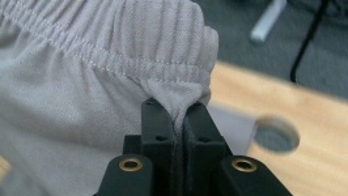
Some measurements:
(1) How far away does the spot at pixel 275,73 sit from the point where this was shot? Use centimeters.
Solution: 137 cm.
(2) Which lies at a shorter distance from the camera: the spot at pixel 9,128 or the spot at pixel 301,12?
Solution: The spot at pixel 9,128.
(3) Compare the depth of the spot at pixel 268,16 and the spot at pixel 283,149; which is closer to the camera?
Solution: The spot at pixel 283,149.
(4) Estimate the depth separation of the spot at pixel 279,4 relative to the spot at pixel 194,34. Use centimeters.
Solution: 163 cm.
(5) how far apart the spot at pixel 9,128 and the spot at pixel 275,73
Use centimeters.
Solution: 137 cm.
